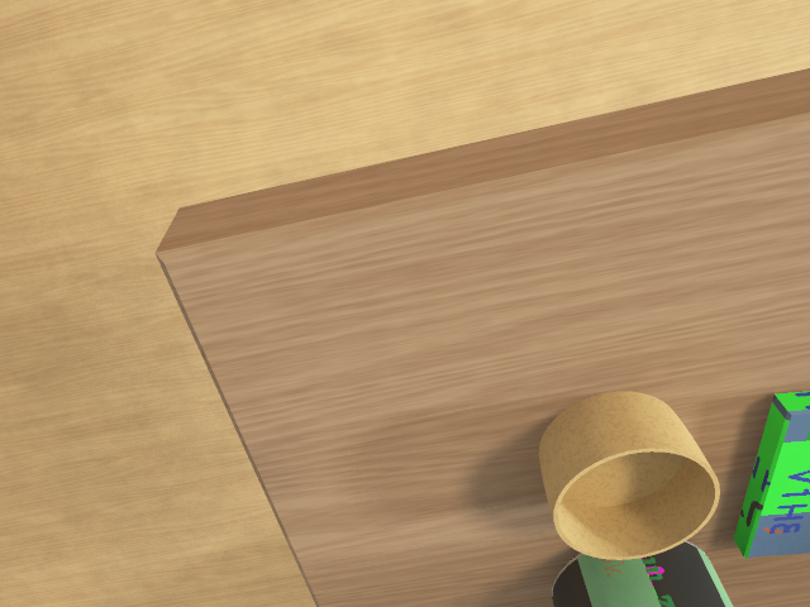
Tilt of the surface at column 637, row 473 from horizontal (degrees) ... 0
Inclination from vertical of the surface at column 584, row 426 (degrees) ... 3
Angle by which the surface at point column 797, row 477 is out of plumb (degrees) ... 90
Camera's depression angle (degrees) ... 57
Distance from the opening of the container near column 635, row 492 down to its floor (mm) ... 17
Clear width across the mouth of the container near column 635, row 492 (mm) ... 41
